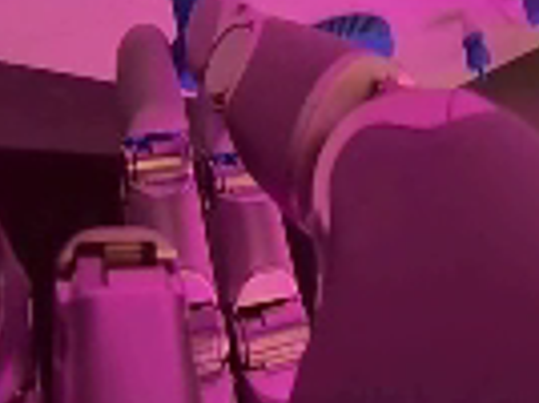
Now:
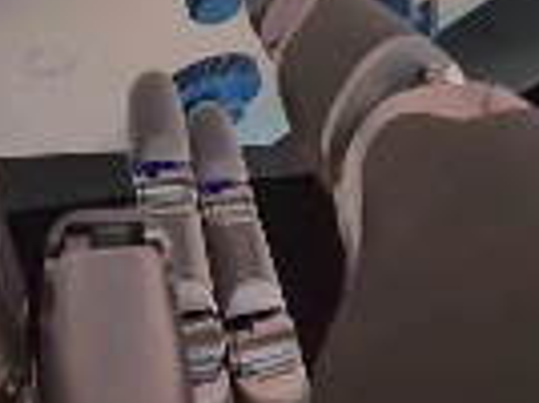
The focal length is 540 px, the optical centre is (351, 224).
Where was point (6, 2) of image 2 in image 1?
out of view
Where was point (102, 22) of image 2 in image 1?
out of view
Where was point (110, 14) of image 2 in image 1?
out of view
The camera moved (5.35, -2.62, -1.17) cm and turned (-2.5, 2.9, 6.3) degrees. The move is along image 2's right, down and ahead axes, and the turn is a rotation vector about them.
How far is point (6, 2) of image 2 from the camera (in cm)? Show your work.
Same point in image 1: out of view, so can't triangulate
Depth by eye ≈ 16.1 cm
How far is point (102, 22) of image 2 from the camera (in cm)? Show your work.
Same point in image 1: out of view, so can't triangulate
Depth by eye ≈ 20.1 cm
